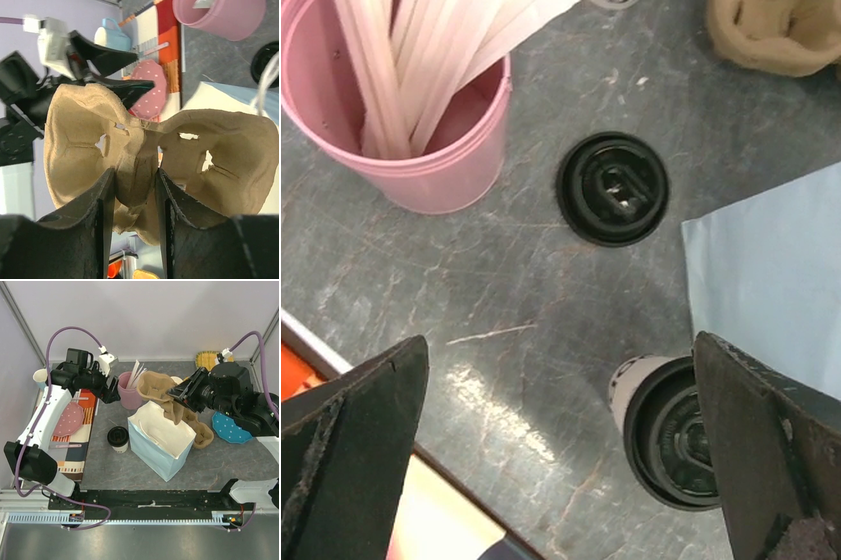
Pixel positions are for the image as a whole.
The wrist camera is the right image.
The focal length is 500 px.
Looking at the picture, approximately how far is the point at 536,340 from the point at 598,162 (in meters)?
0.143

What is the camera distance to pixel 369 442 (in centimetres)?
10.4

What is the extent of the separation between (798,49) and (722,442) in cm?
33.6

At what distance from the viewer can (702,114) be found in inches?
15.97

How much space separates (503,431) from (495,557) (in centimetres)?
9.6

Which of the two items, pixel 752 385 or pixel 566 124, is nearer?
pixel 752 385

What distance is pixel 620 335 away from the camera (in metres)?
0.397

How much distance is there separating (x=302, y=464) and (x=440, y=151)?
0.175 m

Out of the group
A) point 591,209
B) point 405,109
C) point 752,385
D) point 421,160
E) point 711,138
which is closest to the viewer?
point 752,385

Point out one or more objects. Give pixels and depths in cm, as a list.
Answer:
- bag (840, 280): 21.7 cm
- loose black lid (613, 187): 37.8 cm

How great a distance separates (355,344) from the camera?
0.372 meters

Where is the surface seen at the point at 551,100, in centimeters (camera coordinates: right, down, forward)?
(-0.7, -14.0, 39.1)

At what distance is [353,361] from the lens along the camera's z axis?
1.221 feet

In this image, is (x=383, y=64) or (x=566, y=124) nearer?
(x=383, y=64)

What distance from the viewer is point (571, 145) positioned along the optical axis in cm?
39.3

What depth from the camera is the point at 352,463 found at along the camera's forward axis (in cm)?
9.6

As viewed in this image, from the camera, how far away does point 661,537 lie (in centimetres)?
40.1

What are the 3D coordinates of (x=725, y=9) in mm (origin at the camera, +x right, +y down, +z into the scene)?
(115, -190, 349)
